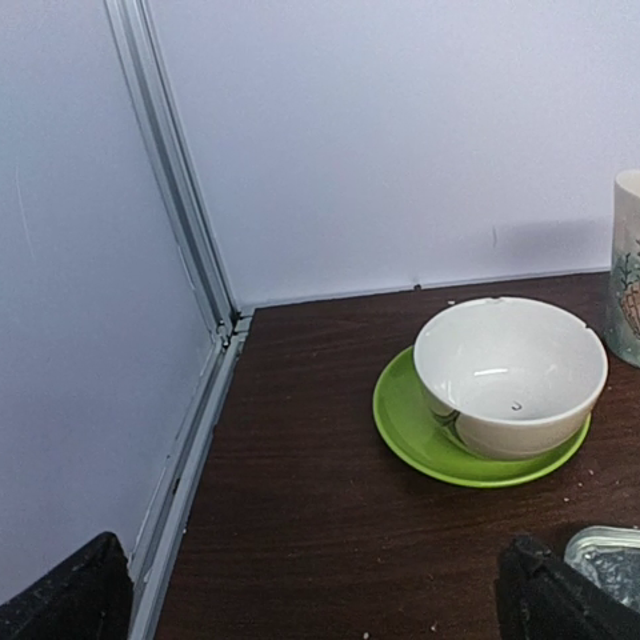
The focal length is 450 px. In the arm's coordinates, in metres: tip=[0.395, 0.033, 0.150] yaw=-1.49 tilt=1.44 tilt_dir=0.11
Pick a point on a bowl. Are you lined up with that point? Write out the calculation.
Bowl: pixel (512, 370)
Spot straight below the gripper: below the picture
Gap right in the picture ≈ 0.121 m
Gap up in the picture ≈ 0.184 m
Picture right, in the arm's axes = (cos(yaw), sin(yaw)) = (cos(-1.49), sin(-1.49)) = (0.081, -0.997)
Picture up, in the arm's axes = (-sin(yaw), cos(yaw)) = (0.997, 0.081)
Move = gap right × picture right + gap up × picture up = 0.121 × (0.081, -0.997) + 0.184 × (0.997, 0.081) = (0.193, -0.106) m
New position = tip + move = (0.395, 0.033) + (0.193, -0.106) = (0.588, -0.073) m
Length of the move = √(0.193² + (-0.106)²) = 0.220 m
Lined up (within 0.02 m)? 0.220 ≥ 0.02, so no
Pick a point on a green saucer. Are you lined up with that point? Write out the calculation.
Green saucer: pixel (406, 420)
Spot straight below the gripper: below the picture
Gap right in the picture ≈ 0.041 m
Gap up in the picture ≈ 0.166 m
Picture right, in the arm's axes = (cos(yaw), sin(yaw)) = (cos(-1.49), sin(-1.49)) = (0.081, -0.997)
Picture up, in the arm's axes = (-sin(yaw), cos(yaw)) = (0.997, 0.081)
Move = gap right × picture right + gap up × picture up = 0.041 × (0.081, -0.997) + 0.166 × (0.997, 0.081) = (0.169, -0.027) m
New position = tip + move = (0.395, 0.033) + (0.169, -0.027) = (0.564, 0.006) m
Length of the move = √(0.169² + (-0.027)²) = 0.171 m
Lined up (within 0.02 m)? 0.171 ≥ 0.02, so no
